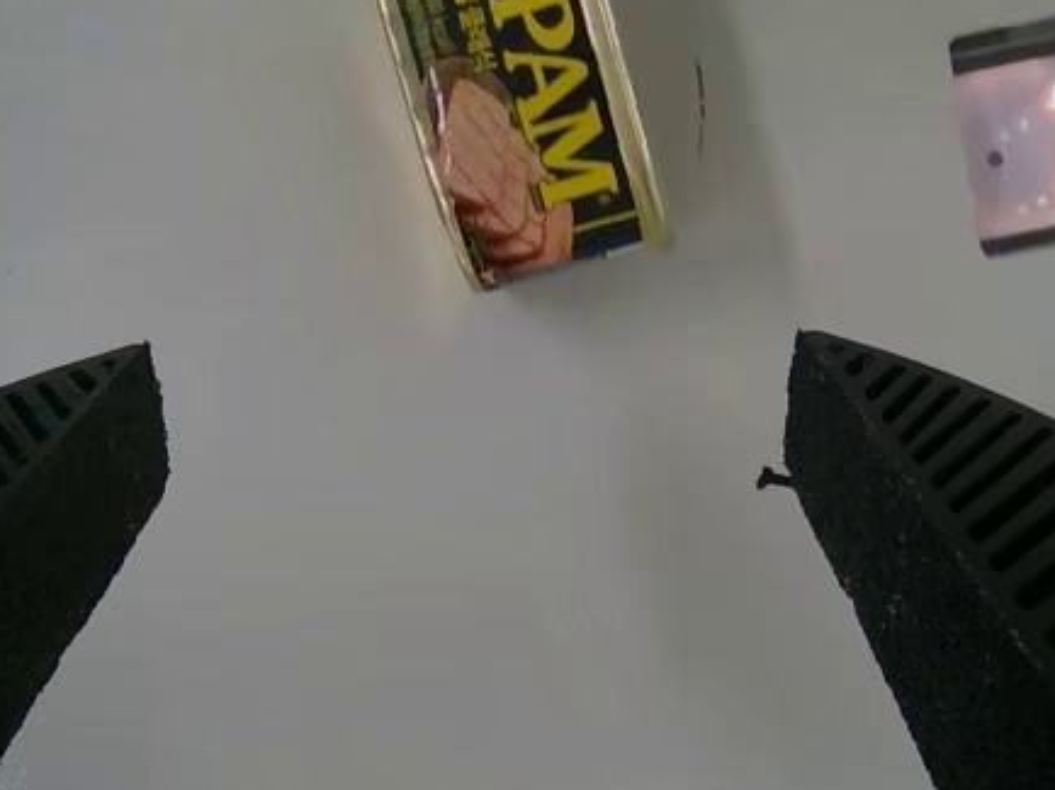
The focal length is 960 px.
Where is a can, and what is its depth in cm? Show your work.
Pixel: (514, 71)
Opposite edges: (401, 90), (616, 29)
Size in pixels = √((616 - 401)² + (90 - 29)²) = 223 px
True size ≈ 5.1 cm
Depth = focal length × true size / size in pixels = 960 × 5.1 / 223 = 22.0 cm
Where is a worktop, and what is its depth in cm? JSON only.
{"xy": [365, 599], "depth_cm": 28.4}
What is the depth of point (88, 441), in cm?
10.3
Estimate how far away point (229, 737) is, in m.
0.289
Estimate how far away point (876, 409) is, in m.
0.102
